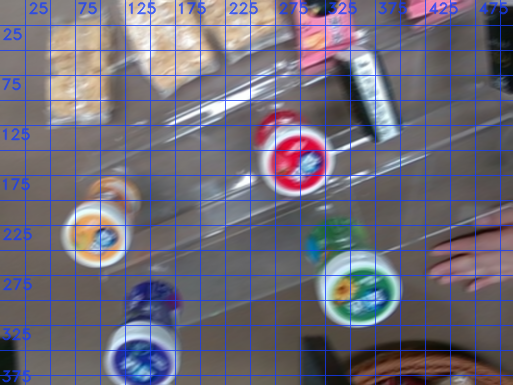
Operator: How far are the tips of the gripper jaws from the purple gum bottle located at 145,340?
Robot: Approx. 21 centimetres
